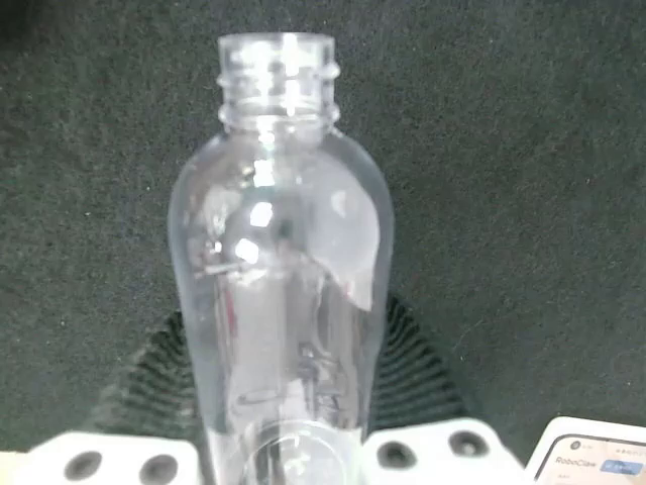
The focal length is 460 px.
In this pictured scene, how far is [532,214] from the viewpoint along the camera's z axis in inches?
8.08

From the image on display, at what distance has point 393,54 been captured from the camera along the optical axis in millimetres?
183

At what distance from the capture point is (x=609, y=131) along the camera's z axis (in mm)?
197

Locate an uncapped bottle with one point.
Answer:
[284,232]

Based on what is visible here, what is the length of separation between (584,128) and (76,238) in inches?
8.69

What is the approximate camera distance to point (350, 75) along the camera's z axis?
0.602ft

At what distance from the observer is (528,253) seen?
0.697 feet

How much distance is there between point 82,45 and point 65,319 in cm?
11.4

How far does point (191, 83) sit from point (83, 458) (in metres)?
0.14

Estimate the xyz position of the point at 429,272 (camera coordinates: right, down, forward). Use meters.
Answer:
(0.051, 0.015, 0.207)

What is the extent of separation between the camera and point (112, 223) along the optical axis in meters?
0.19

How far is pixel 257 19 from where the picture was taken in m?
0.17

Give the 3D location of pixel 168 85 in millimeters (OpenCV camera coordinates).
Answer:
(-57, -59, 178)

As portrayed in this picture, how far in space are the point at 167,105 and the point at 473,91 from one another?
0.407ft

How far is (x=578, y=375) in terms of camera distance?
0.23 meters
